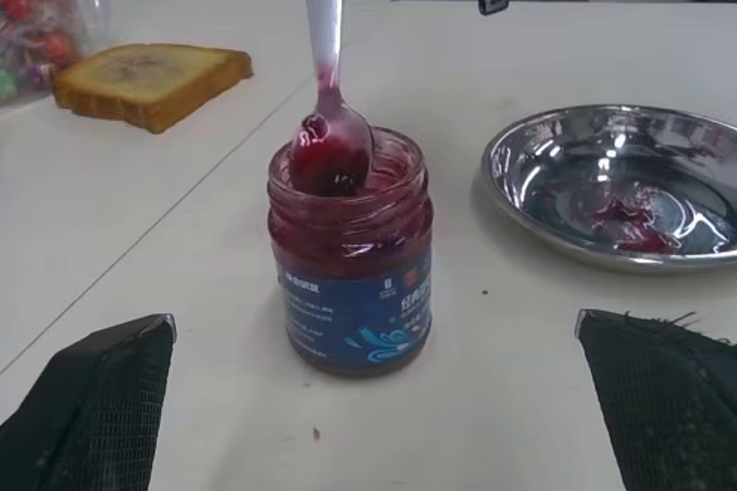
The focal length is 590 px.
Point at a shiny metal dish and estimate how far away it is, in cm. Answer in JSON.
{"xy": [630, 187], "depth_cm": 29.5}
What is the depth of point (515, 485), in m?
0.184
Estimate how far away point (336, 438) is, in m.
0.206
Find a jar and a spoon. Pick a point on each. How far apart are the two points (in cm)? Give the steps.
Jar: pixel (354, 254), depth: about 18.4 cm
Spoon: pixel (331, 148), depth: about 18.3 cm
Offset in the image plane: about 3.4 cm
Depth offset = 18.4 - 18.3 = 0.1 cm
Straight-line distance = sqrt(offset in the image plane^2 + depth offset^2) = sqrt(3.4^2 + 0.1^2) = 3.4 cm
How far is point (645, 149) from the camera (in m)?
0.308
